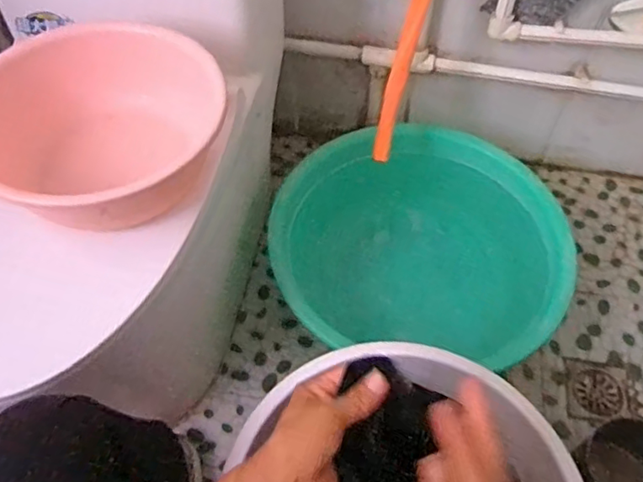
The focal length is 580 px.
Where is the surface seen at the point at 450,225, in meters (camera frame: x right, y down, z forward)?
(0.218, -0.027, 0.972)

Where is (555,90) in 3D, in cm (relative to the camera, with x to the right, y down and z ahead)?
(43.8, -28.2, 107.3)

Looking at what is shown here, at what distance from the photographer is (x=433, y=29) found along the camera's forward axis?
99.8cm

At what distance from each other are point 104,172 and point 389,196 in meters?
0.469

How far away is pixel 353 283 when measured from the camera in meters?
0.934

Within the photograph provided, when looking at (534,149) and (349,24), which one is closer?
(349,24)

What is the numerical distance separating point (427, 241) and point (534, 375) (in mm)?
297

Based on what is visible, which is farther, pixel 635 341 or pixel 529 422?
pixel 635 341

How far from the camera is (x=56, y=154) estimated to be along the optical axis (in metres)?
0.705

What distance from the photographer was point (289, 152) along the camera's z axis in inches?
49.34

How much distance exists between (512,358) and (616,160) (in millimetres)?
606

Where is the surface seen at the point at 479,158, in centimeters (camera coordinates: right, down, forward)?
(27.2, -14.3, 99.3)

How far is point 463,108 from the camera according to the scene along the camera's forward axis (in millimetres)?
1143

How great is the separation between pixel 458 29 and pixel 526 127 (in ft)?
0.917

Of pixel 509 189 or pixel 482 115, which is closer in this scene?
pixel 509 189

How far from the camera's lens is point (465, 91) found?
110.9cm

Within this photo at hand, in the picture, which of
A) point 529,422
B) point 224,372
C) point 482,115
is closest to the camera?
point 529,422

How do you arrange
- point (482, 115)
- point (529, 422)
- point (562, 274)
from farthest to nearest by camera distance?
point (482, 115)
point (562, 274)
point (529, 422)

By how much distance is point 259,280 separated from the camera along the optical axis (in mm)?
1086

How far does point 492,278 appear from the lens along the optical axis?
92.9cm

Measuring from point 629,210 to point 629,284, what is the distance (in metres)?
0.179

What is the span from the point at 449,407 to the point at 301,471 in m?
0.121

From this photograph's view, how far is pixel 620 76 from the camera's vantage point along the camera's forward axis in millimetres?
1016
